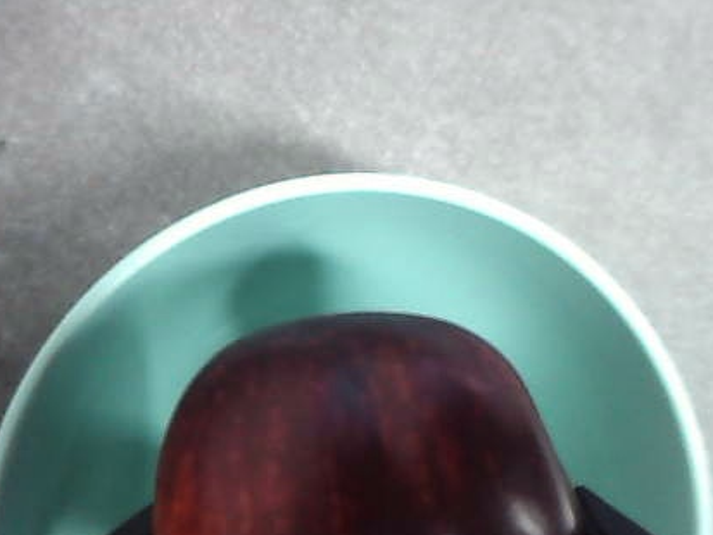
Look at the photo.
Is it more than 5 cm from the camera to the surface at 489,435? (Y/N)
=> Y.
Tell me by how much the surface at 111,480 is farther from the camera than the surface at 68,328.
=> 3 cm.
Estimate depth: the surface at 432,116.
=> Depth: 20 cm.
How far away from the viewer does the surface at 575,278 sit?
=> Depth: 14 cm.
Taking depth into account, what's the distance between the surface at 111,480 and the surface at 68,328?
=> Roughly 4 cm in a straight line.
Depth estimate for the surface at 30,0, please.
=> Close to 18 cm.
